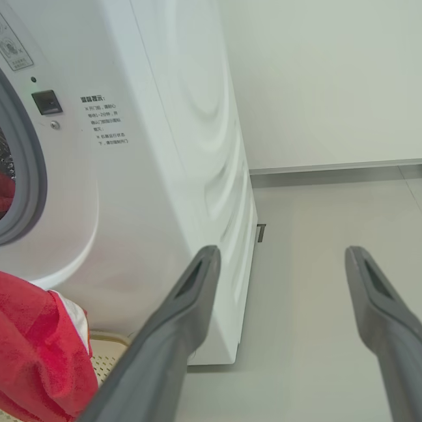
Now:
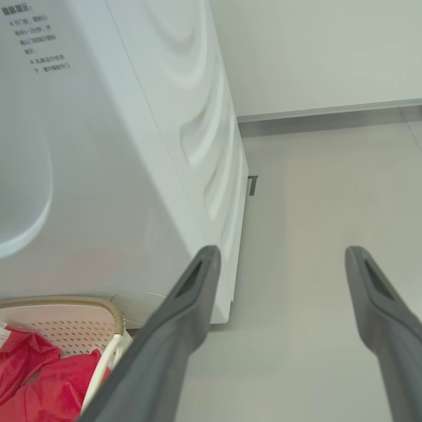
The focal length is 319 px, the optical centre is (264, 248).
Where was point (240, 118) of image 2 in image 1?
[252, 171]
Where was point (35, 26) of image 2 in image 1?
[105, 111]
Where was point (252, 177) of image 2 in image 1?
[261, 225]
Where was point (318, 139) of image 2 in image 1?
[323, 192]
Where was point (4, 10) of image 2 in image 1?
[83, 99]
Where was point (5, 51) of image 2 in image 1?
[76, 127]
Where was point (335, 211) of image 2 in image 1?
[338, 259]
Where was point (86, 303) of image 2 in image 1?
[107, 337]
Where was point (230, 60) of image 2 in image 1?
[246, 122]
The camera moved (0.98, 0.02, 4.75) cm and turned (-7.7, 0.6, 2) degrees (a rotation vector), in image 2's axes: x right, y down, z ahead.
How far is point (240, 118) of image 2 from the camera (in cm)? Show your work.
In image 1: (252, 171)
Lens distortion: small
Corrected for the turn = (252, 171) rotated by (7.7, -0.6, -2) degrees = (244, 124)
Parallax in y = 124 - 118 = 6 px, too small to triangulate
Depth ≈ 93.3 cm
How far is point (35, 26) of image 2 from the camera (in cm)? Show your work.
In image 1: (105, 111)
Lens distortion: too large to triangulate
Depth ≈ 22.0 cm
